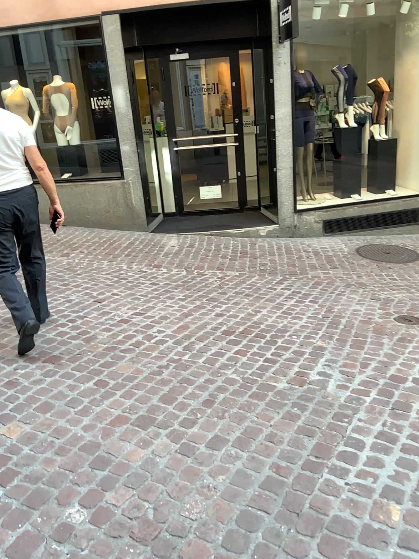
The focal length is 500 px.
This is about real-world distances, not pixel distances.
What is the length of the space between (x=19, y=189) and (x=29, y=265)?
0.51 metres

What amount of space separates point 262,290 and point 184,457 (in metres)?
2.33

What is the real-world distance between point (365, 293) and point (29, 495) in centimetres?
318

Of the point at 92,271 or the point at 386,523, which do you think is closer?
the point at 386,523

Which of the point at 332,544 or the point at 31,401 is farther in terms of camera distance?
the point at 31,401

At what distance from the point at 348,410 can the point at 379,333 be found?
1.11m

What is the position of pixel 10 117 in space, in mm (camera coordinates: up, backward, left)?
(982, -3011, 1201)

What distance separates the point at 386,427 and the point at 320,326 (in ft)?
4.17

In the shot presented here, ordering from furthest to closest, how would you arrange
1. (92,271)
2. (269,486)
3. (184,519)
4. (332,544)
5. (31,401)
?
(92,271)
(31,401)
(269,486)
(184,519)
(332,544)

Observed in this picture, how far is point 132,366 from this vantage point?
2966 millimetres

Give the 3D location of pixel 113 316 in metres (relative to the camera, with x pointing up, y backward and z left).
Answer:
(-0.28, -3.71, 0.71)

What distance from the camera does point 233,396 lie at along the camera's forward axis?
8.68 feet

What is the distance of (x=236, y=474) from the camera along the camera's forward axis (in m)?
2.09

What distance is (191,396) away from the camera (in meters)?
2.65

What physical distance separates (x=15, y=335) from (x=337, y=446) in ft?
7.17

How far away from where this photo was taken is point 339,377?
2831 mm

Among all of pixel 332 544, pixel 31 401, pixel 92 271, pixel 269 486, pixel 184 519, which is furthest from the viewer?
pixel 92 271

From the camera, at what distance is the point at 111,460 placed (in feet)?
7.19

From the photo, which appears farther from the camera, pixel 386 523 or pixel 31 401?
pixel 31 401

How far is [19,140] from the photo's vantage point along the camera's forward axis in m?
3.03

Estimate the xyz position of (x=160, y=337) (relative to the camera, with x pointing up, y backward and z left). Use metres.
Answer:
(-0.39, -3.36, 0.32)

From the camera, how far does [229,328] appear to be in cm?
353

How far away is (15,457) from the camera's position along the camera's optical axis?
2.23 m
